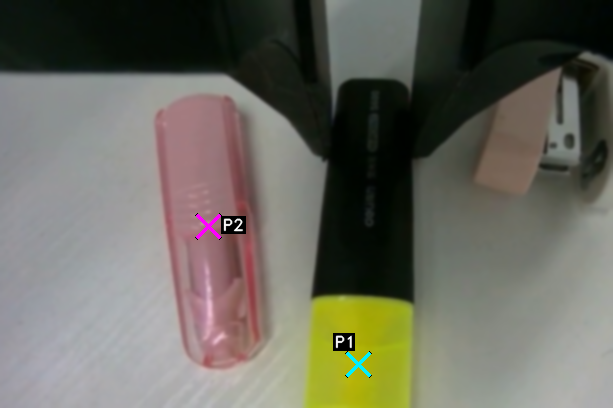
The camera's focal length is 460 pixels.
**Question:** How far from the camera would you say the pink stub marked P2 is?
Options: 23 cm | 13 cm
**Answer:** 13 cm

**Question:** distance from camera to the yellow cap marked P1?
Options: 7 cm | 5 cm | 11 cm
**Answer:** 11 cm

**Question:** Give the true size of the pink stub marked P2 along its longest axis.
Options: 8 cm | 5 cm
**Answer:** 8 cm

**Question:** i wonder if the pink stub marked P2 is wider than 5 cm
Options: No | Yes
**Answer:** No

